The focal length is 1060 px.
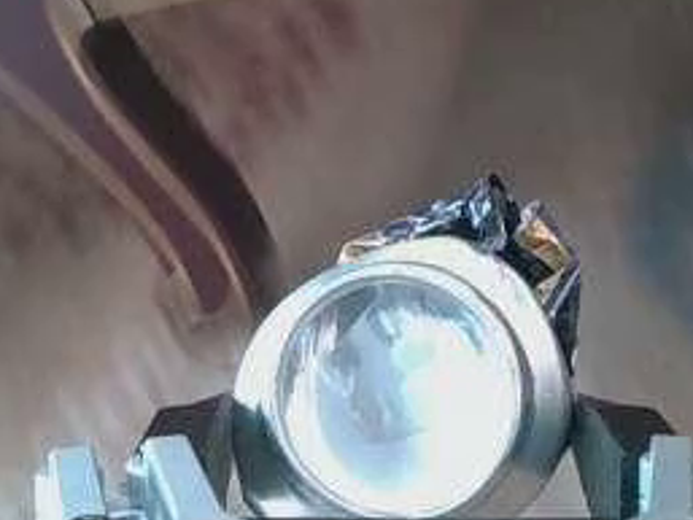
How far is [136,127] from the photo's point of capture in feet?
2.22

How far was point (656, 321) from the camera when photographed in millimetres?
689

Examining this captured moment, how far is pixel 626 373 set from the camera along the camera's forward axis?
0.67m

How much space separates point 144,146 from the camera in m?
0.69
